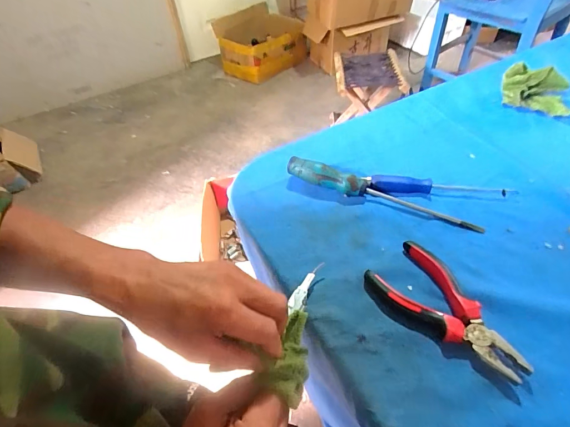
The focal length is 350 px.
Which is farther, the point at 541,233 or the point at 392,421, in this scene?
the point at 541,233

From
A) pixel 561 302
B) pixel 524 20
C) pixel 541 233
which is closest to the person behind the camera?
pixel 561 302

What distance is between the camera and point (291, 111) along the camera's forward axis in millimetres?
1872

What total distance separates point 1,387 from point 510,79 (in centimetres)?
75.8

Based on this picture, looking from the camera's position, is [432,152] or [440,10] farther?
[440,10]

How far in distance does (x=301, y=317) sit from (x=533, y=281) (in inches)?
9.83

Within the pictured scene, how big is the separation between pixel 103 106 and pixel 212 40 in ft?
2.488

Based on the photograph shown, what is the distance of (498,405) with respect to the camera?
11.37 inches

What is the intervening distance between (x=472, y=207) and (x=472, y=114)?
22.1cm

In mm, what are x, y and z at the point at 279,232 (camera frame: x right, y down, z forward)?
(-7, 25, 438)

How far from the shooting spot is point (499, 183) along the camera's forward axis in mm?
462

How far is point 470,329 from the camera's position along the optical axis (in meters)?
0.320

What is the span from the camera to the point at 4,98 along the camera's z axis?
180.9cm

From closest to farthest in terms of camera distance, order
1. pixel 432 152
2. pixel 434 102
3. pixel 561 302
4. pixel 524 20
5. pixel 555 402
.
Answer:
1. pixel 555 402
2. pixel 561 302
3. pixel 432 152
4. pixel 434 102
5. pixel 524 20

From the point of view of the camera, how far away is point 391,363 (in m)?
0.316

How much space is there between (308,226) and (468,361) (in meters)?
0.222

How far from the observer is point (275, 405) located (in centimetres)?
27.7

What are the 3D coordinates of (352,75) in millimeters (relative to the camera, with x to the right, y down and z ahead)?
(280, -566, 1491)

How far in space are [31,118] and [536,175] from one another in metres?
2.222

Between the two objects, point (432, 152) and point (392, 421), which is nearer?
point (392, 421)

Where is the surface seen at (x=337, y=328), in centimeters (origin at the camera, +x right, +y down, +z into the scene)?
(5.1, 11.4, 34.1)

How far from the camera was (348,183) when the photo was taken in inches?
18.12

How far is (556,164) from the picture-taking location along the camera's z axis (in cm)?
49.2
